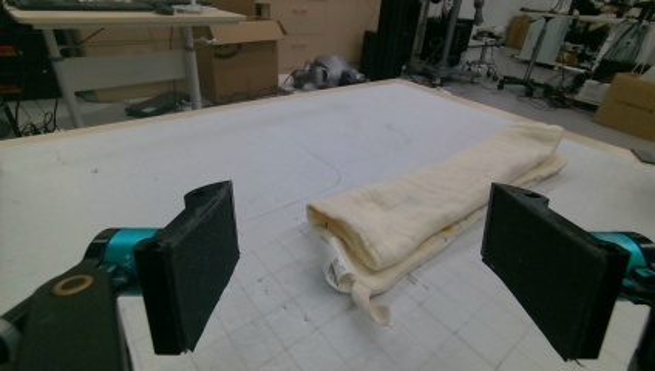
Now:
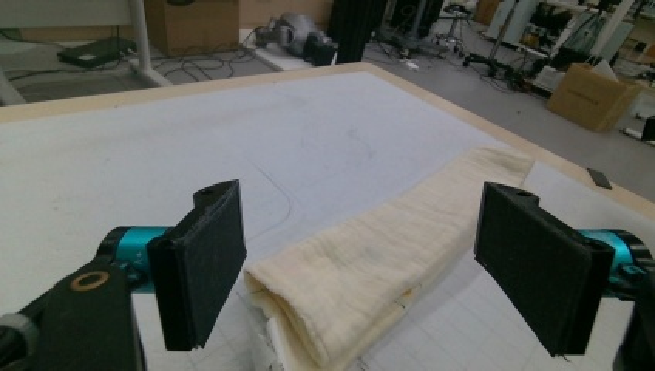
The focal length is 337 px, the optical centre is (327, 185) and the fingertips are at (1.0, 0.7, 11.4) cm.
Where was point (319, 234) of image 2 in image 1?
[366, 186]
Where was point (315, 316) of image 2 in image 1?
[368, 232]
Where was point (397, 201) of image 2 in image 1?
[434, 166]
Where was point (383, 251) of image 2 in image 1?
[423, 197]
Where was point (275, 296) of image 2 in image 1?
[333, 223]
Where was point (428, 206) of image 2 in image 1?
[463, 167]
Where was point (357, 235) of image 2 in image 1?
[400, 188]
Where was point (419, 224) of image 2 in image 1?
[455, 178]
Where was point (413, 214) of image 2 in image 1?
[449, 173]
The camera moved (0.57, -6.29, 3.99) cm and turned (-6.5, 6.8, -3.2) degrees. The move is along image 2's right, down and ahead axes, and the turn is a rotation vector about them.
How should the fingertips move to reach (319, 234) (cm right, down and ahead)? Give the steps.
In image 1: (366, 186)
Lens distortion: small
Without the rotation = (366, 186) rotated by (6.5, -6.8, 3.2) degrees = (327, 149)
Shift in y = 149 - 234 = -85 px
Pixels from centre = 149 - 185 = -36 px
Depth = (focal length · move down - pixels from centre · move ahead) / shift = (337 · (-6.29) - (-36) · 3.99) / (-85) = (-2119.73 - (-143.64)) / (-85) = -1976.09 / (-85) = 23.2 cm
Right of the camera = (x - centre x) · depth / focal length = (319 - 327) · 23.2 / 337 = -0.6 cm
Down from the camera = (y - centre y) · depth / focal length = (234 - 185) · 23.2 / 337 = 3.4 cm
From the fingertips = (right, down, depth) - fingertips = (-0.6, 3.4, 23.2) - (1.0, 0.7, 11.4) = (-1.6, 2.7, 11.8) cm
Would the fingertips close on that exact spot? no
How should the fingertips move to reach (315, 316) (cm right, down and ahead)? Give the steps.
In image 1: (368, 232)
Lens distortion: small
Without the rotation = (368, 232) rotated by (6.5, -6.8, 3.2) degrees = (326, 194)
Shift in y = 194 - 316 = -122 px
Pixels from centre = 194 - 185 = 9 px
Depth = (focal length · move down - pixels from centre · move ahead) / shift = (337 · (-6.29) - 9 · 3.99) / (-122) = (-2119.73 - 35.91) / (-122) = -2155.64 / (-122) = 17.7 cm
Right of the camera = (x - centre x) · depth / focal length = (315 - 327) · 17.7 / 337 = -0.6 cm
Down from the camera = (y - centre y) · depth / focal length = (316 - 185) · 17.7 / 337 = 6.9 cm
From the fingertips = (right, down, depth) - fingertips = (-0.6, 6.9, 17.7) - (1.0, 0.7, 11.4) = (-1.6, 6.2, 6.3) cm
Would the fingertips close on that exact spot? no
